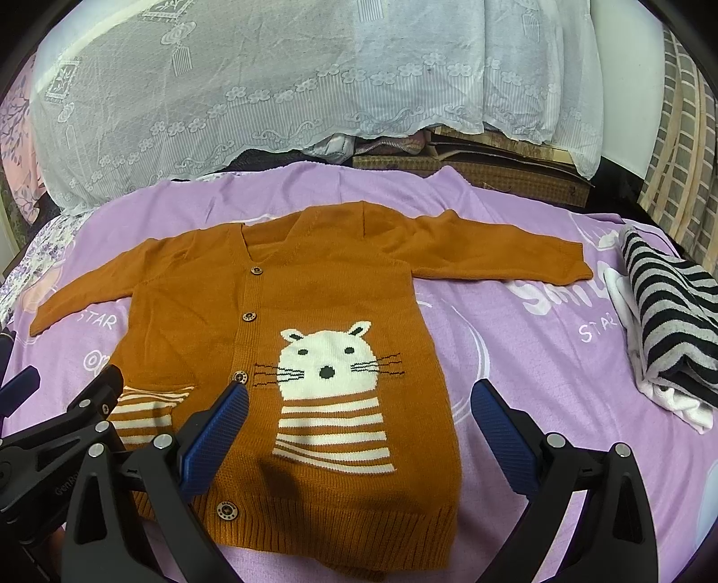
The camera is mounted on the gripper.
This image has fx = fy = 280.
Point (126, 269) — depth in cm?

27.6 cm

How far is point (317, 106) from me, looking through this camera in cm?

49.8 cm

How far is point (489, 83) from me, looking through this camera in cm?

41.9 cm

